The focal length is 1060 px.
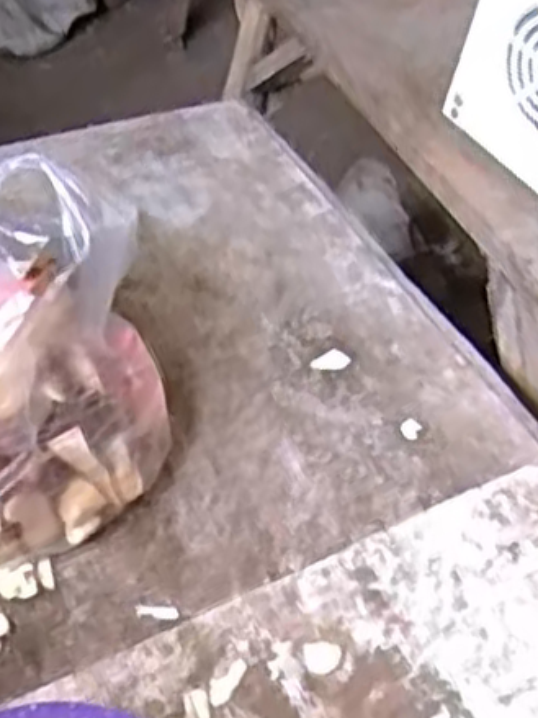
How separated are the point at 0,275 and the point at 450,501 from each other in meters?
0.329

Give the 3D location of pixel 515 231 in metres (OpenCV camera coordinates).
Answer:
(0.196, -0.102, 0.860)

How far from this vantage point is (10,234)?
1.814ft

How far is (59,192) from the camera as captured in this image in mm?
525

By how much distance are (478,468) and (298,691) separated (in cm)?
20.8

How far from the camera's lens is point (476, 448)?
744mm

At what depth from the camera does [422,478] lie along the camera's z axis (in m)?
0.719

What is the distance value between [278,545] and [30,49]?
5.304 ft

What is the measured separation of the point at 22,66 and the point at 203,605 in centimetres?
165.9

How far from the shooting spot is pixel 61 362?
0.584 metres

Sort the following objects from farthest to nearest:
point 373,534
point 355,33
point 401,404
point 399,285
point 355,33, point 399,285, point 401,404, point 373,534

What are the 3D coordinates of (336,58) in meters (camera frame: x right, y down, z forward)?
(0.064, -0.287, 1.008)

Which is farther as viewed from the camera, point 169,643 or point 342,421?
point 342,421

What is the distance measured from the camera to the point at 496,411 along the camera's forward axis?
30.32 inches

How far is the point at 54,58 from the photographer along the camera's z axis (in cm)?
208.0

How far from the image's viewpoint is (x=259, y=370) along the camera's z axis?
753 mm

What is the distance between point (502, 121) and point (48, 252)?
1.510 feet

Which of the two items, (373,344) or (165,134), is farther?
(165,134)

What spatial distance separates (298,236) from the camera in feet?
2.831

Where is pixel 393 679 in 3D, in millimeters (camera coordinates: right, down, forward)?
(70, 181, 621)

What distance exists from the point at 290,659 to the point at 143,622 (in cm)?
8.7

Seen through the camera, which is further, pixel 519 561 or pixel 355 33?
pixel 355 33

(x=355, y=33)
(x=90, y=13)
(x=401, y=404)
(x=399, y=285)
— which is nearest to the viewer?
(x=401, y=404)
